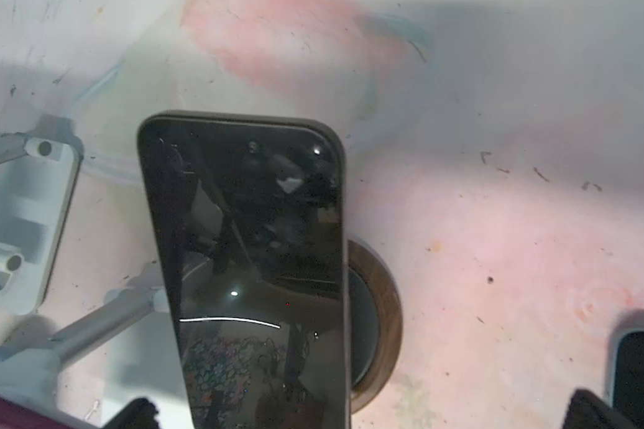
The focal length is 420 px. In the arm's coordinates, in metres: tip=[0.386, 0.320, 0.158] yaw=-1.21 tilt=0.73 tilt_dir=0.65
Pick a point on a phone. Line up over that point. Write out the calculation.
Phone: at (243, 178)
Where the gripper would land: (417, 335)
Offset right in the picture: about -0.040 m
Offset up in the picture: about 0.058 m
Picture right, in the arm's axes = (cos(yaw), sin(yaw)) = (cos(-1.21), sin(-1.21)) = (0.353, -0.936)
Picture up, in the arm's axes = (-sin(yaw), cos(yaw)) = (0.936, 0.353)
Move = offset right * picture right + offset up * picture up = -0.040 * (0.353, -0.936) + 0.058 * (0.936, 0.353) = (0.040, 0.058) m
Goal = tip + move = (0.386, 0.320) + (0.040, 0.058) = (0.426, 0.378) m
Length of the move = sqrt(0.040^2 + 0.058^2) = 0.070 m
Lined up already (within 0.02 m)? 0.070 >= 0.02, so no
